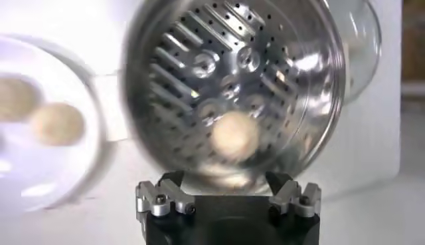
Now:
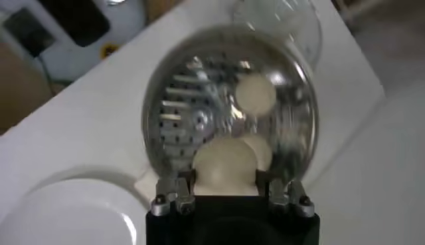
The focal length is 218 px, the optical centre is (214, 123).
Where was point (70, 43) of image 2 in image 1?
out of view
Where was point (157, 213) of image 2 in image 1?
on the gripper
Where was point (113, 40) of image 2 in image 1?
out of view
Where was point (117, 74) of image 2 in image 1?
out of view
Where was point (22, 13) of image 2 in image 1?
out of view
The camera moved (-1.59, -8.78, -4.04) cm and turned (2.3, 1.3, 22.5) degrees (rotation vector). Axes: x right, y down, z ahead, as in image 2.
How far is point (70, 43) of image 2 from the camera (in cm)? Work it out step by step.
In image 1: out of view, so can't triangulate
Depth by eye ~ 92.0 cm
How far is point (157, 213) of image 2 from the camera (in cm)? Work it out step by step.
In image 1: it moves with the camera, so can't triangulate
Depth by eye ~ 13.8 cm
